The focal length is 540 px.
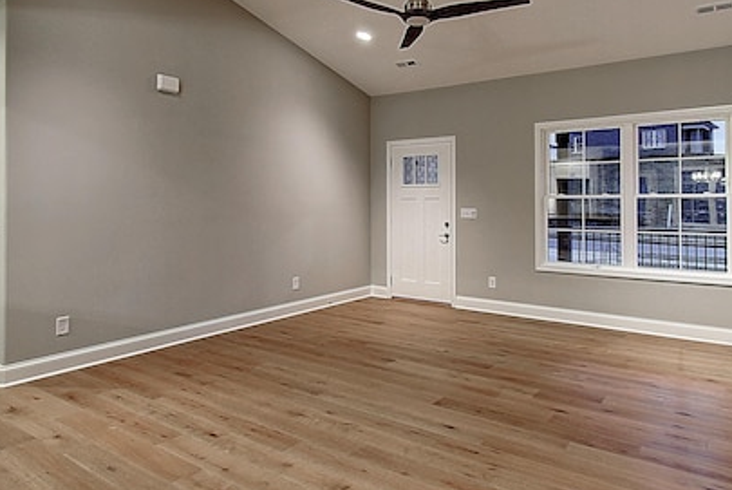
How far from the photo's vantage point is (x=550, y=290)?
5939mm

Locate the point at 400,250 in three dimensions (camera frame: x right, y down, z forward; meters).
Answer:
(0.48, 0.06, 7.30)

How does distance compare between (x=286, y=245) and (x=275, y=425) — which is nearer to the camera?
(x=275, y=425)

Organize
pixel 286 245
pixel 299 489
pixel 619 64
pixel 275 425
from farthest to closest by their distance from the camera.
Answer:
pixel 286 245, pixel 619 64, pixel 275 425, pixel 299 489

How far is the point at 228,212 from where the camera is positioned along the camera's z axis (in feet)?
18.5

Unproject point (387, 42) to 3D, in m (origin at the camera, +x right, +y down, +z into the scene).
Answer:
(0.25, -2.24, 5.80)

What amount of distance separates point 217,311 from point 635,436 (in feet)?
13.0

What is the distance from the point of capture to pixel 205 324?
550cm

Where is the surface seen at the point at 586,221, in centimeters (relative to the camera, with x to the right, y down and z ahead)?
(242, -26, 578)

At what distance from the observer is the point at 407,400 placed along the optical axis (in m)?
3.76

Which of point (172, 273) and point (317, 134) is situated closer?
point (172, 273)

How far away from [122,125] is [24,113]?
2.42ft

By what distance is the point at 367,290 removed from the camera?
7554 mm

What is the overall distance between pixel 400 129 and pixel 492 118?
1363mm

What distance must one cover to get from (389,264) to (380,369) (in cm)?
305

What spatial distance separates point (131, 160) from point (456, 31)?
3334mm

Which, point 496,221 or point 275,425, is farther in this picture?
point 496,221

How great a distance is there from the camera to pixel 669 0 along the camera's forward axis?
420cm

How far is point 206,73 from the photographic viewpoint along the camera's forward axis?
532cm

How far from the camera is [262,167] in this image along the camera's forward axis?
595cm

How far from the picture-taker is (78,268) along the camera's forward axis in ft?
15.0

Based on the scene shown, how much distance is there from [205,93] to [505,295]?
156 inches

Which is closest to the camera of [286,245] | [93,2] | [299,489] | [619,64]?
[299,489]
